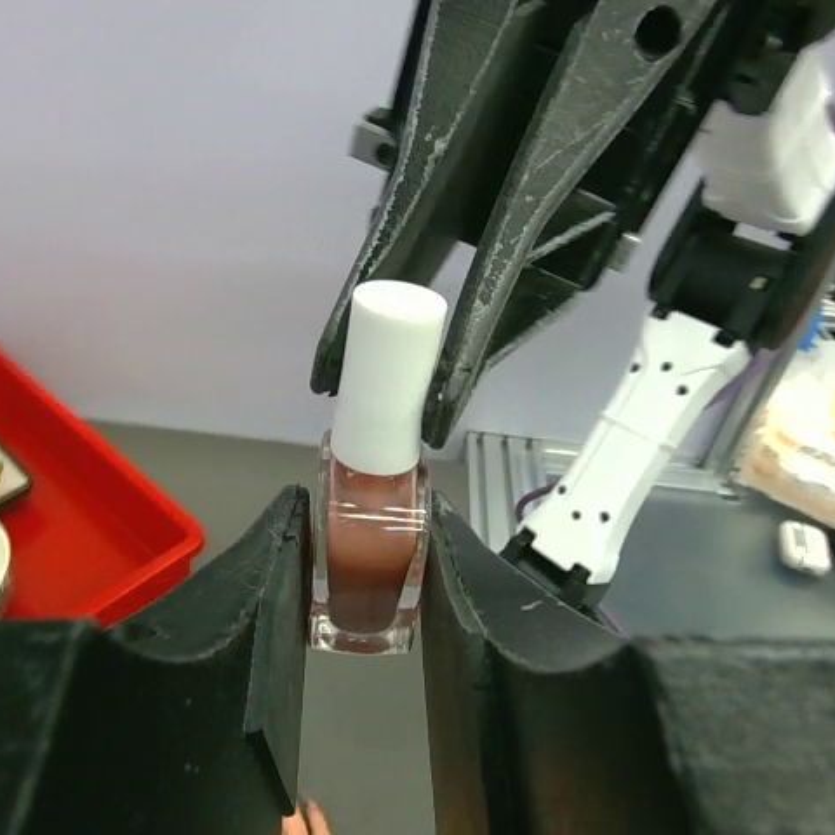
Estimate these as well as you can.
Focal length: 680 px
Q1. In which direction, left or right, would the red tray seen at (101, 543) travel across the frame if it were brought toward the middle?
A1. right

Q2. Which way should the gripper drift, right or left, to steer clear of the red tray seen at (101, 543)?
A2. right

